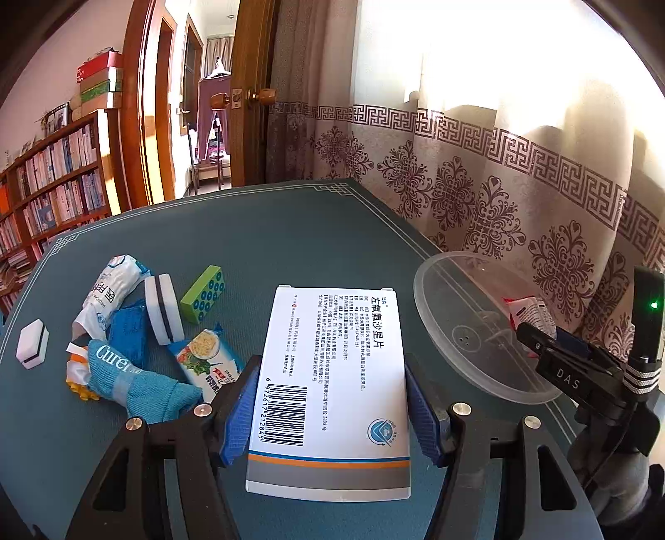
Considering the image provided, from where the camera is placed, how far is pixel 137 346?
0.173 meters

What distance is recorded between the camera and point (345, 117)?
677mm

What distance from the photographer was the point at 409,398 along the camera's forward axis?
0.095 metres

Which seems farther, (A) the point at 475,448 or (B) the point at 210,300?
(B) the point at 210,300

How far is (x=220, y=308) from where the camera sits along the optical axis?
248 millimetres

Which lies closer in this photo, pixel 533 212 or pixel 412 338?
pixel 412 338

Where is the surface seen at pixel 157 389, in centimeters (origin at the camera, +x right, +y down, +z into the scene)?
(-11.8, 6.5, 13.1)

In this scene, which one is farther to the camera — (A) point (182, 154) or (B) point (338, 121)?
(A) point (182, 154)

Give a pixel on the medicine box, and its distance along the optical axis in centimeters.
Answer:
(333, 374), 10.3 centimeters

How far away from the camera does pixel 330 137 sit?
0.725 metres

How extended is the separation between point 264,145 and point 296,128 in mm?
141

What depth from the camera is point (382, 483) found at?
76 millimetres

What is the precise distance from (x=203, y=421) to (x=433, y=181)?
0.431m

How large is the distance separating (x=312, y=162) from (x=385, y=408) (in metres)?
0.901

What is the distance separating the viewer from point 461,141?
0.352 m

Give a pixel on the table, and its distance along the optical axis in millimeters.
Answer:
[291, 232], 372 millimeters

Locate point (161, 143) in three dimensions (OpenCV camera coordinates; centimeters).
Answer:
(-159.4, -136.5, 165.5)

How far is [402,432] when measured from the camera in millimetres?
88

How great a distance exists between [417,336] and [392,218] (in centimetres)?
26.4
